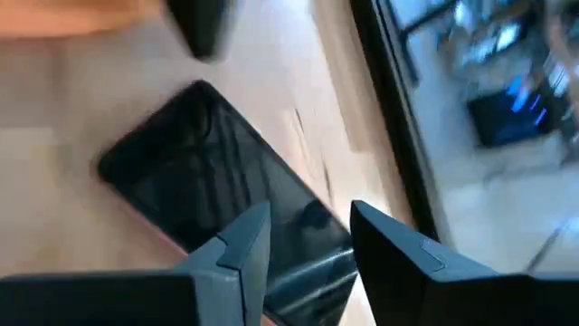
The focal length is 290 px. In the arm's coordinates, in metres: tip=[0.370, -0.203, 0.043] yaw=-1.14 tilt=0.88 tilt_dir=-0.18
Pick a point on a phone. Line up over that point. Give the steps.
Phone: at (194, 167)
Going straight down, the gripper lands at: (246, 226)
Offset right in the image ≈ -0.032 m
Offset up in the image ≈ 0.027 m
Image right, in the arm's axes = (cos(yaw), sin(yaw)) = (cos(-1.14), sin(-1.14)) = (0.418, -0.909)
Image up, in the arm's axes = (-sin(yaw), cos(yaw)) = (0.909, 0.418)
Move = offset right · image right + offset up · image up = -0.032 · (0.418, -0.909) + 0.027 · (0.909, 0.418) = (0.011, 0.040) m
Target = tip + move = (0.370, -0.203) + (0.011, 0.040) = (0.381, -0.163) m
Length of the move = √(0.011² + 0.040²) = 0.041 m
Lined up before moving (within 0.02 m)? 0.041 ≥ 0.02, so no
